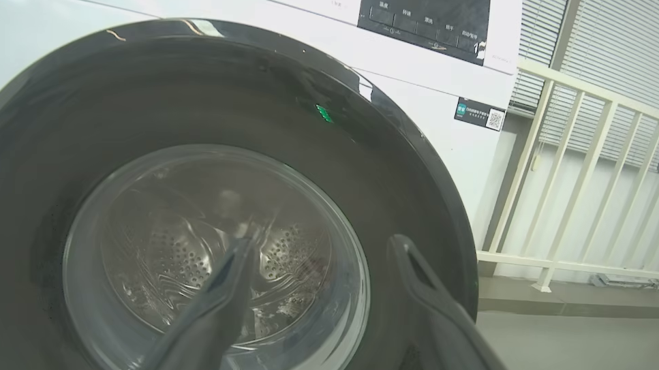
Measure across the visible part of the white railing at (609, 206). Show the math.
Actual span ~ 82.8 cm
Endpoints: (585, 272), (647, 105)
Apparent span = sqrt((647 - 585)**2 + (272 - 105)**2) = 178 px
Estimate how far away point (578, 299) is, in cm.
156.1
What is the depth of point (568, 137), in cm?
149.1
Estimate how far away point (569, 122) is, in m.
1.469
